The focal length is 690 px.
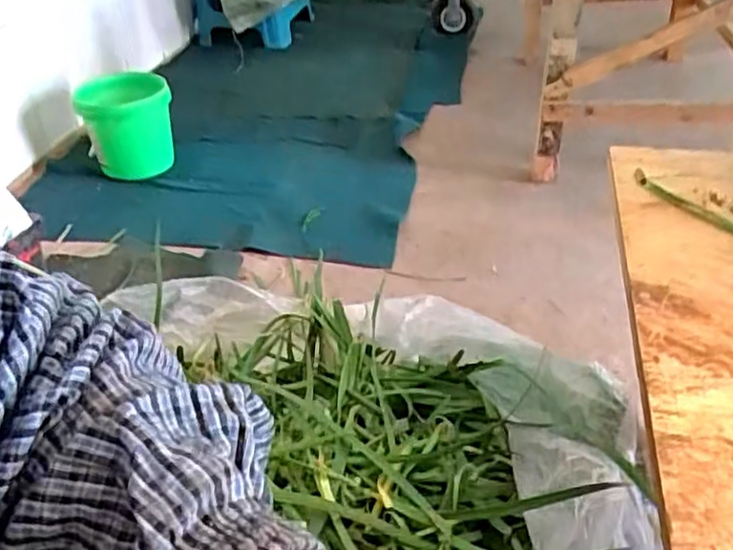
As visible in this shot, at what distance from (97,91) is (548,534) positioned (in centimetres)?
122.4

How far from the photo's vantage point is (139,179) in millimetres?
1442

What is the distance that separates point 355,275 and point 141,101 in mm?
552

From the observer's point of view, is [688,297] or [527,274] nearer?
[688,297]

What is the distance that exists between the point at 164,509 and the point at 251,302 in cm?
51.4

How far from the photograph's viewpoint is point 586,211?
127.2 cm

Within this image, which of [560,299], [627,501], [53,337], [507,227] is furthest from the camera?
[507,227]

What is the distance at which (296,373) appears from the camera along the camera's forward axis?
2.393 ft

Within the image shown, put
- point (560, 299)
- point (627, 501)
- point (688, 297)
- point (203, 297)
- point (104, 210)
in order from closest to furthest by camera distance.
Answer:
point (688, 297) → point (627, 501) → point (203, 297) → point (560, 299) → point (104, 210)

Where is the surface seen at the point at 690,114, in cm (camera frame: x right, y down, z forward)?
(60.5, -30.0, 129.3)

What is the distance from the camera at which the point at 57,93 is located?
153.1cm

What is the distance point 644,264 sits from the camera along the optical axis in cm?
41.0

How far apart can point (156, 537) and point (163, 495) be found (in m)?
0.01

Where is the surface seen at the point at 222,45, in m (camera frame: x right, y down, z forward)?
(-0.348, -0.556, 1.677)

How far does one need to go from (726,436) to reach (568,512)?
0.667ft

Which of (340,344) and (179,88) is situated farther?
(179,88)

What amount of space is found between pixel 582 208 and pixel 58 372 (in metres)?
1.15

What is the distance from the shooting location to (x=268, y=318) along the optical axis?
728 mm

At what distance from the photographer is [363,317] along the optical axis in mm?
726

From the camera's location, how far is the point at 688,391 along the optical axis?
1.100ft

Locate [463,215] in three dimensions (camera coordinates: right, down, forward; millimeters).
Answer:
(178, -110, 1273)

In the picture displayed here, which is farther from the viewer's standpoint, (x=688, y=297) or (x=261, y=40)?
(x=261, y=40)

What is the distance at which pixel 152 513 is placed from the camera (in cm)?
21.2
